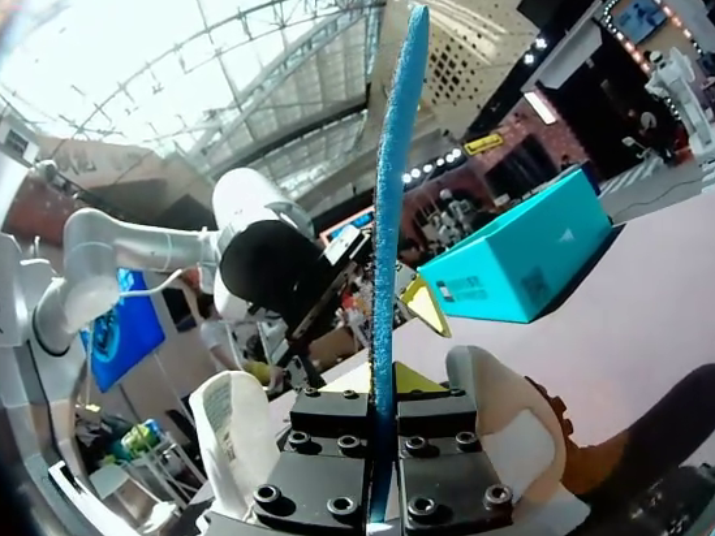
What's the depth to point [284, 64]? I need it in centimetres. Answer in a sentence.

The depth of point [284, 64] is 401.3 centimetres.

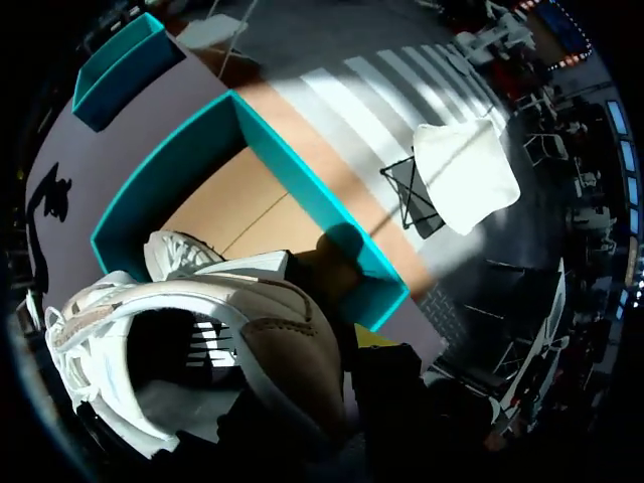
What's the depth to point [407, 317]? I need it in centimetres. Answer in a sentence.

The depth of point [407, 317] is 43.4 centimetres.

